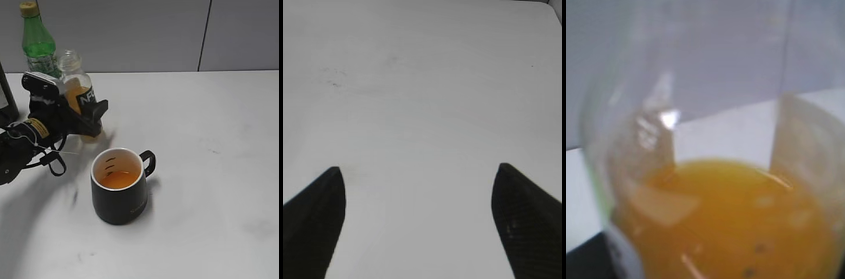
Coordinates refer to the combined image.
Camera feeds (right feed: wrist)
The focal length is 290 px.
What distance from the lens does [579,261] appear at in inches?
2.76

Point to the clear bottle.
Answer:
(729, 229)

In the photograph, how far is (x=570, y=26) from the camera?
9.04 inches

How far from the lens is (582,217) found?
8.83 inches

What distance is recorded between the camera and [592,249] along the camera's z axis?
0.076 meters

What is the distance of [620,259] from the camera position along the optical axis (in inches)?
2.82

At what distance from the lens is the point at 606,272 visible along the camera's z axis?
0.065m

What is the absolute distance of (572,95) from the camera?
0.267 m
